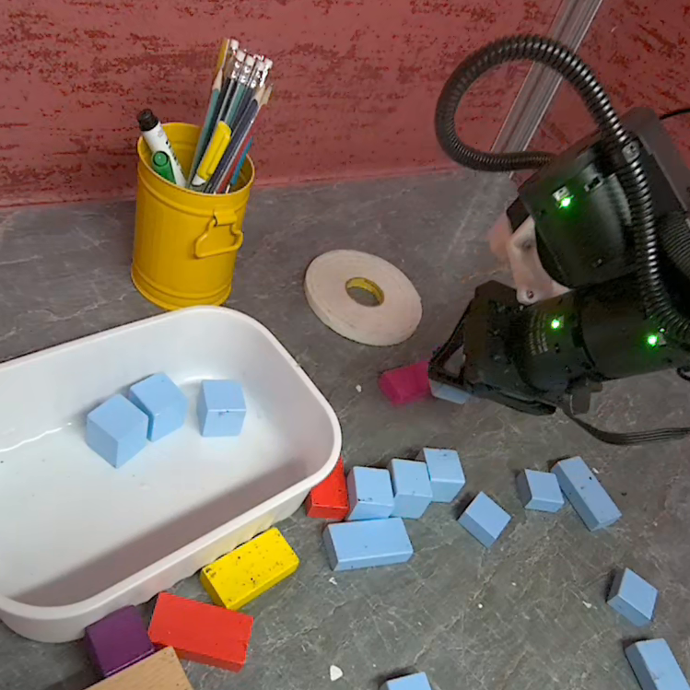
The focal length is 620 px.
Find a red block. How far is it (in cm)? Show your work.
Location: (210, 633)
Edge pixels: (152, 620), (247, 646)
Size in pixels = √((247 − 152)² + (646 − 620)²) = 98 px
Real size ≈ 5.9 cm
Depth = focal length × real size / size in pixels = 620 × 5.9 / 98 = 37.3 cm
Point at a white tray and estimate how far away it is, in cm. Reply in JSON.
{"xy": [75, 536], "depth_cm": 40.0}
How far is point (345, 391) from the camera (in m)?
0.550
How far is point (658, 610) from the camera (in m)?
0.499
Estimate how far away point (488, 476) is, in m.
0.536
